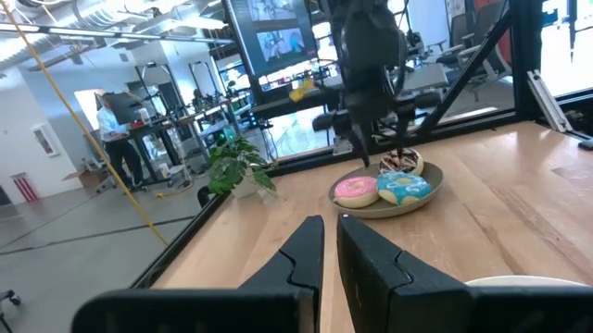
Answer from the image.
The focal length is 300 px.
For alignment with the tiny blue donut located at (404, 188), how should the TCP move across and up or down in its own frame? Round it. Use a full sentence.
It's 15 centimeters right and 13 centimeters down in the gripper's frame.
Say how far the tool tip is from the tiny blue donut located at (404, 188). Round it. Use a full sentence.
The Euclidean distance from the gripper fingertips to the tiny blue donut located at (404, 188) is 38 centimeters.
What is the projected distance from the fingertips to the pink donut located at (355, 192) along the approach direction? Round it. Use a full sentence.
Moving straight along its axis, the tool tip reaches the level of the pink donut located at (355, 192) after 36 centimeters.
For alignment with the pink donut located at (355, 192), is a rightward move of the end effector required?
yep
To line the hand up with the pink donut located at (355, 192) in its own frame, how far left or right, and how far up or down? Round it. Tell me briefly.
You'd move 8 centimeters right and 15 centimeters down.
